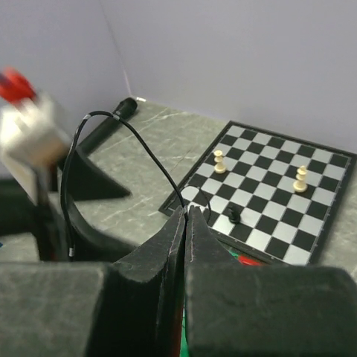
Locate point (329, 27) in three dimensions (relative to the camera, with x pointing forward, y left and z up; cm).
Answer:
(47.9, -25.8, 26.0)

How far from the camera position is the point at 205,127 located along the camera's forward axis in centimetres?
79.0

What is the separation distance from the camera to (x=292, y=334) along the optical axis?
28 mm

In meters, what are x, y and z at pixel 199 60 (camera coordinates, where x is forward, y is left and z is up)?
(0.704, -0.050, 0.286)

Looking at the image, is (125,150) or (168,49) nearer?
(168,49)

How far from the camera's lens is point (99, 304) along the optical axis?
33 mm

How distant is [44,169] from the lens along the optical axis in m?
0.237

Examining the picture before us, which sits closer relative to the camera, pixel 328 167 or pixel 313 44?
pixel 313 44

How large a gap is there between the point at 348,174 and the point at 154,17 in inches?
22.32

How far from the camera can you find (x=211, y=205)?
1.943 feet

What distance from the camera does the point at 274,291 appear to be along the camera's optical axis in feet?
0.102

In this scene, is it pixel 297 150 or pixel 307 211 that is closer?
pixel 307 211

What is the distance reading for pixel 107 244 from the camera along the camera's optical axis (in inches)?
10.51

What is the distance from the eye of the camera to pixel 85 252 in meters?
0.262

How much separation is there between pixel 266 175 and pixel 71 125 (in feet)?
1.798

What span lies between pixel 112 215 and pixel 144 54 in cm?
44.9

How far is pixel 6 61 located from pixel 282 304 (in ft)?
2.534
